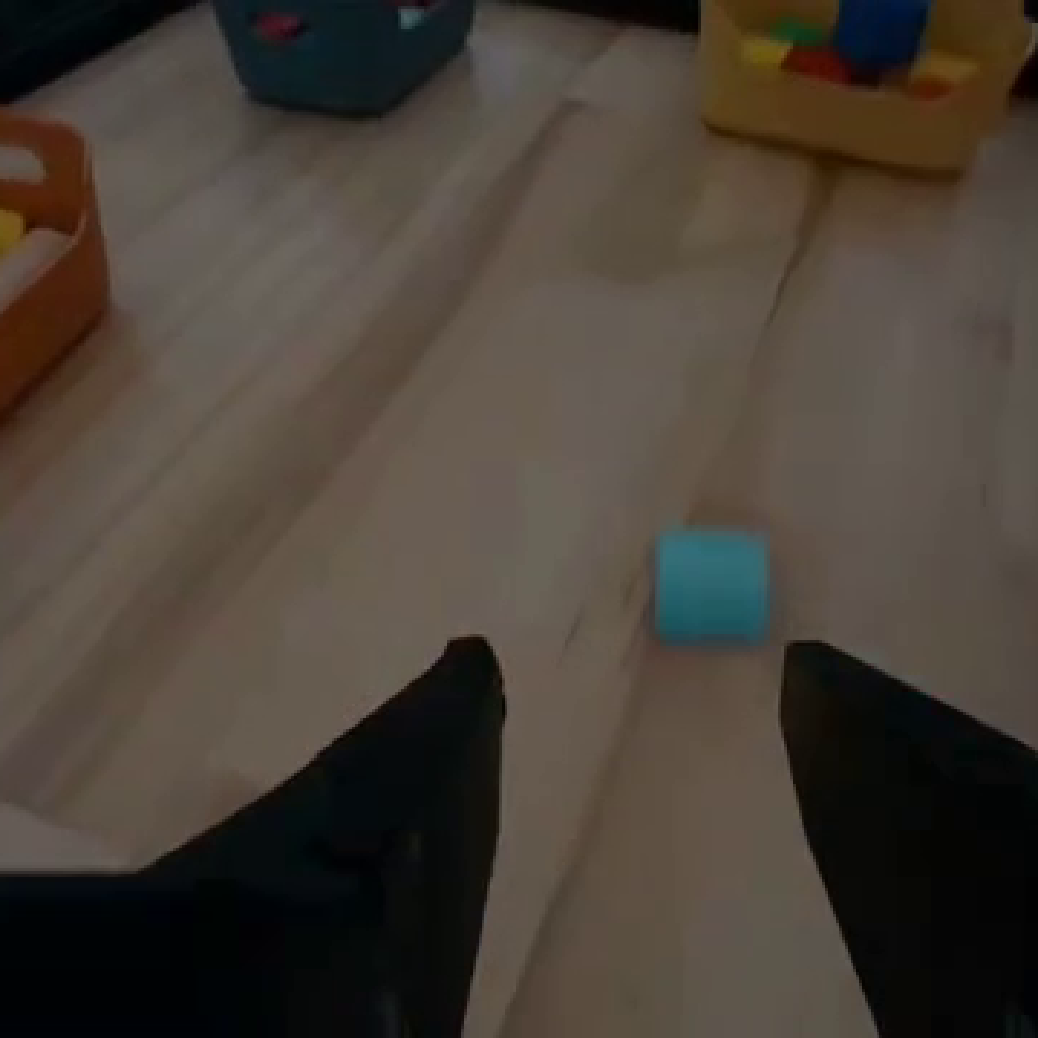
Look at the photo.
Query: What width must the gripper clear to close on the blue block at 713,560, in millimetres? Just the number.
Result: 30
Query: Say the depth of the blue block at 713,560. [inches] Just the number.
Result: 10.0
